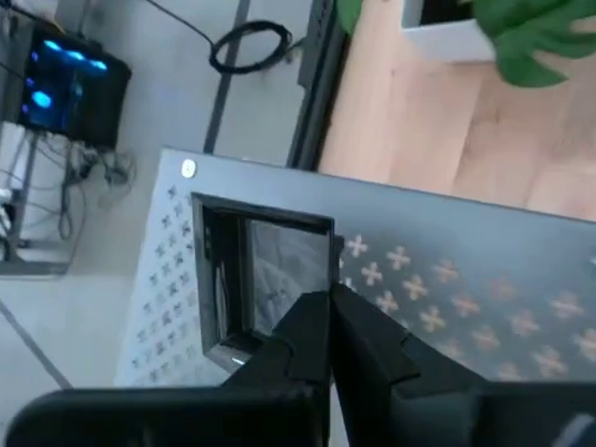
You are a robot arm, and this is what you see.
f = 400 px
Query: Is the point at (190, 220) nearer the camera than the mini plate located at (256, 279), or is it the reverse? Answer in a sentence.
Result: That would be the mini plate located at (256, 279).
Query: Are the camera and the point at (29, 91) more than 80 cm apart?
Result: yes
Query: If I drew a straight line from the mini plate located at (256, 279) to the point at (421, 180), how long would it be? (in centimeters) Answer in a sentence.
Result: They're about 17 cm apart.
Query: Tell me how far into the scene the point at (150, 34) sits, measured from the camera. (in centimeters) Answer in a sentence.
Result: It's about 199 cm away.
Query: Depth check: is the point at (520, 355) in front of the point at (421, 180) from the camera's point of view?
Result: yes
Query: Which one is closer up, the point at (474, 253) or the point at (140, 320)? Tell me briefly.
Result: Looks like the point at (474, 253).
